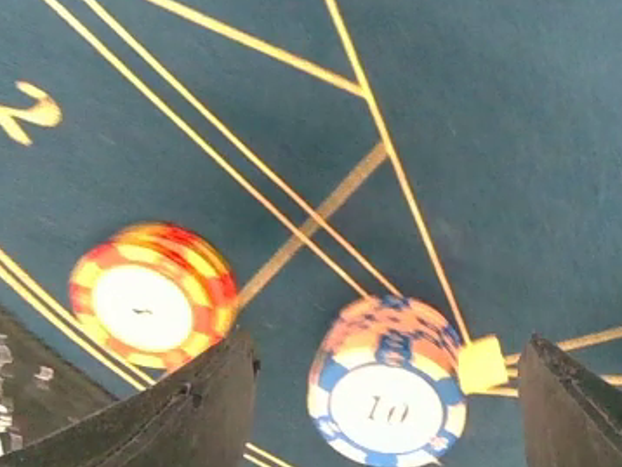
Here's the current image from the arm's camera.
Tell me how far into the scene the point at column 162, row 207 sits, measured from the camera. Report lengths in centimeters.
19.2 centimeters or so.
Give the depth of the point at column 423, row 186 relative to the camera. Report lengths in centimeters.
17.3 centimeters.
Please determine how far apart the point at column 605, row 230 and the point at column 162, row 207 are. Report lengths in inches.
I get 4.6 inches.
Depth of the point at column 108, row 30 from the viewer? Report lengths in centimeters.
Close to 17.3 centimeters.
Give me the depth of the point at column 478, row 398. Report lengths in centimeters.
19.9 centimeters, roughly.
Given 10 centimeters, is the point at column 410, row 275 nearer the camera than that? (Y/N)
N.
